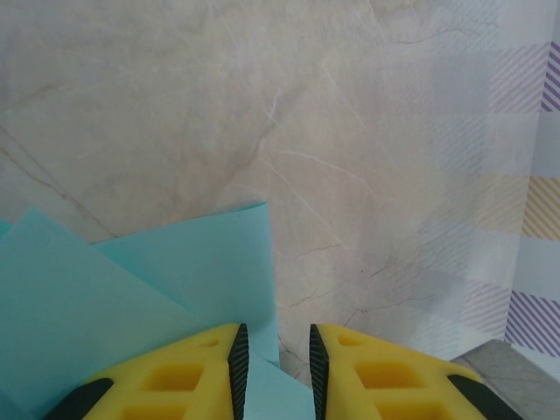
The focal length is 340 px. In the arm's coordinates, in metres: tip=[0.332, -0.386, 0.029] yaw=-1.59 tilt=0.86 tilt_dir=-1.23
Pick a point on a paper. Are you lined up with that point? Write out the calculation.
Paper: at (131, 289)
Where the gripper would land if lowered straight down: (249, 327)
Offset right in the image ≈ -0.033 m
Offset up in the image ≈ 0.022 m
Image right, in the arm's axes = (cos(yaw), sin(yaw)) = (cos(-1.59), sin(-1.59)) = (-0.019, -1.000)
Image up, in the arm's axes = (-sin(yaw), cos(yaw)) = (1.000, -0.019)
Move = offset right · image right + offset up · image up = -0.033 · (-0.019, -1.000) + 0.022 · (1.000, -0.019) = (0.023, 0.033) m
New position = tip + move = (0.332, -0.386) + (0.023, 0.033) = (0.355, -0.353) m
Length of the move = √(0.023² + 0.033²) = 0.040 m
Lined up (within 0.02 m)? 0.040 ≥ 0.02, so no
